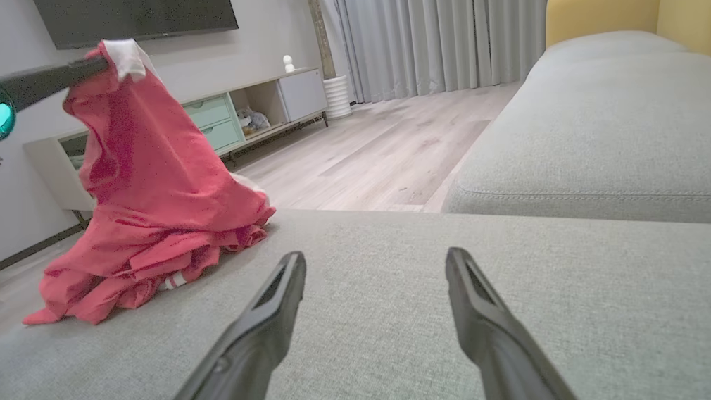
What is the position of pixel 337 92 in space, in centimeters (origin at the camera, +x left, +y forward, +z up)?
(16.5, 342.3, 100.7)

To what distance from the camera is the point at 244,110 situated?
2769mm

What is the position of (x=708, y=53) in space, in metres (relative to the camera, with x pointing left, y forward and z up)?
(-1.182, 1.114, 0.495)

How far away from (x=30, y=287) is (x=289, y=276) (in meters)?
1.92

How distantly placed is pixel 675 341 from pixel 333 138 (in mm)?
2672

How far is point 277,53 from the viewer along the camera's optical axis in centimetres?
319.2

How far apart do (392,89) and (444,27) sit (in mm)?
797

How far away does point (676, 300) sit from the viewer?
179 millimetres

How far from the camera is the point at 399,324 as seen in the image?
0.21 meters

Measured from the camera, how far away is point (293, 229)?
410 millimetres

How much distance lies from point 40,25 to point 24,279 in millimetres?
1295

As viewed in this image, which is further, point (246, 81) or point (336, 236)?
point (246, 81)

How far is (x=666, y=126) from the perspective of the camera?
0.47 m

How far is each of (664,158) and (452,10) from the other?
3427 mm

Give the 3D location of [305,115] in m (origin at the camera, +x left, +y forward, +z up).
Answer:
(0.409, 2.962, 0.688)

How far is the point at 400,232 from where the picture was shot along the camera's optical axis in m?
0.34

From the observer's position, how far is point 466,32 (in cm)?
336.2

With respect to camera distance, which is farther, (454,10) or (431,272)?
(454,10)

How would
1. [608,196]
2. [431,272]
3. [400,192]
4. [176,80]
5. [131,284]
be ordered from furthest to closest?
[176,80], [400,192], [608,196], [131,284], [431,272]

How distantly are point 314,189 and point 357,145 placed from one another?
73.5 centimetres

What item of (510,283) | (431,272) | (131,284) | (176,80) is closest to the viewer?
(510,283)

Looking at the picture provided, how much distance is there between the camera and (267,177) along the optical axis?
2.11 metres

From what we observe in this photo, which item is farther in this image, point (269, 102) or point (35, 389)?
point (269, 102)
